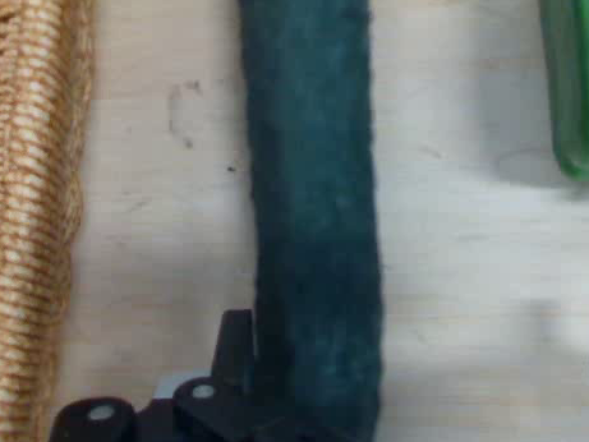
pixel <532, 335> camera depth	22 cm
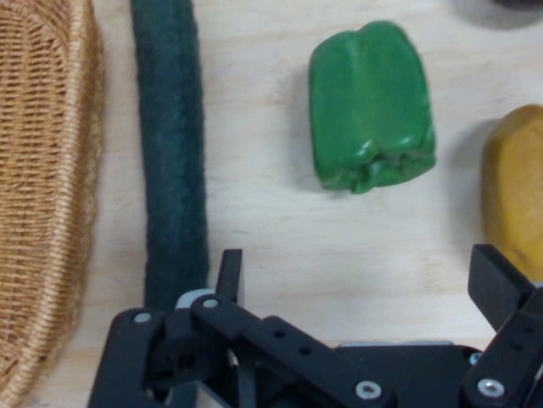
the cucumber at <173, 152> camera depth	29 cm
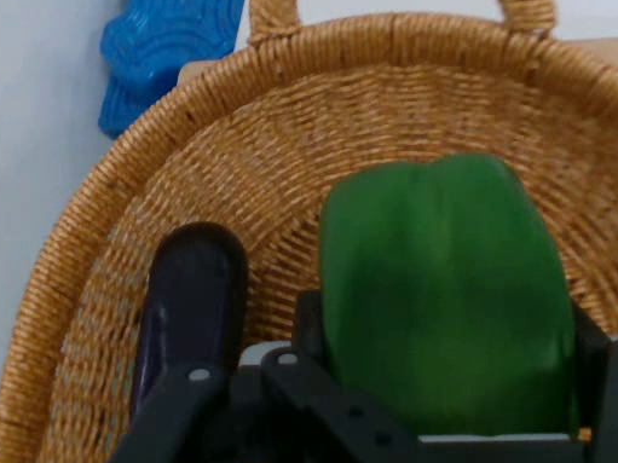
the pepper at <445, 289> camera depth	16 cm
